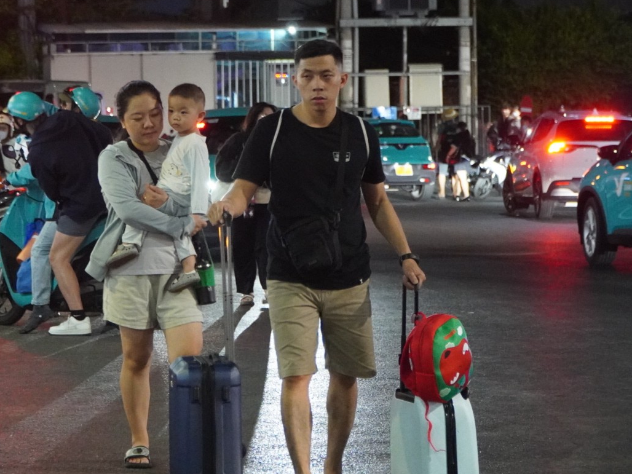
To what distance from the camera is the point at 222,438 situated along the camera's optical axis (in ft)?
18.3

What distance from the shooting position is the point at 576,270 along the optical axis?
1521 centimetres

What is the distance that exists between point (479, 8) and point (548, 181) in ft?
92.8

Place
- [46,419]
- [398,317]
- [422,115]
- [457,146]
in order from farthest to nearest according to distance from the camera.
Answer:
[422,115], [457,146], [398,317], [46,419]

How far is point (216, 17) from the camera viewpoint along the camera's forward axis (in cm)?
5907

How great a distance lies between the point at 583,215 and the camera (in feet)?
52.7

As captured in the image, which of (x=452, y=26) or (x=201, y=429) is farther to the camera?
(x=452, y=26)

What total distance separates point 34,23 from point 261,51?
6330 millimetres

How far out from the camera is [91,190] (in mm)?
10162

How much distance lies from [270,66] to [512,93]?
1429cm

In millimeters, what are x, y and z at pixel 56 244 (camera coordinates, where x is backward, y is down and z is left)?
(-10273, 58, 1878)

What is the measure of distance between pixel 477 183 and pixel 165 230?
77.2 feet

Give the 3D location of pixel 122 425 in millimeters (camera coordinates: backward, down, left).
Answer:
(-7569, 1003, 1031)

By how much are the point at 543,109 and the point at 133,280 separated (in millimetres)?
44805

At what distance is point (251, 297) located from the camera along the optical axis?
1223cm

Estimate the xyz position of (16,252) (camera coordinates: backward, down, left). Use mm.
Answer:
(-11009, 124, 2324)

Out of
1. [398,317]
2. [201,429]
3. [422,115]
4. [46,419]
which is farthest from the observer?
[422,115]

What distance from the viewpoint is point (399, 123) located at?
3020 centimetres

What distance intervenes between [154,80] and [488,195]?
1170 cm

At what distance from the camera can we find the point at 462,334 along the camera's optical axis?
595 centimetres

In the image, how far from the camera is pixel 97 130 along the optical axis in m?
10.4

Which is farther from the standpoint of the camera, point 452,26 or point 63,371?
point 452,26

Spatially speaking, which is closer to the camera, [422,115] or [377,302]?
[377,302]
